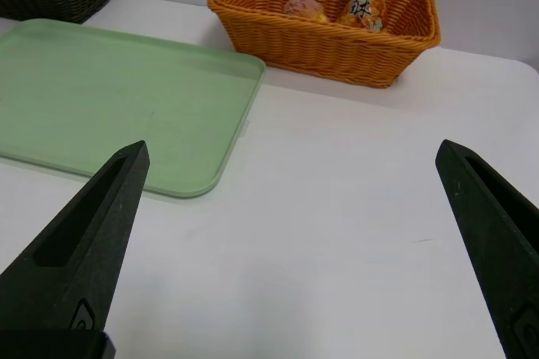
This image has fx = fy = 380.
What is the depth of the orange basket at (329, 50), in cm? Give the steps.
True size ≈ 27.7 cm
Opposite edges: (208, 6), (437, 44)
Size in pixels = √((437 − 208)² + (44 − 6)²) = 232 px
Depth = focal length × true size ÷ size in pixels = 380 × 27.7 ÷ 232 = 45.4 cm
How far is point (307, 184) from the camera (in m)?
0.38
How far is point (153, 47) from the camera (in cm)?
54.8
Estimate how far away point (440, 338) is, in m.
0.28
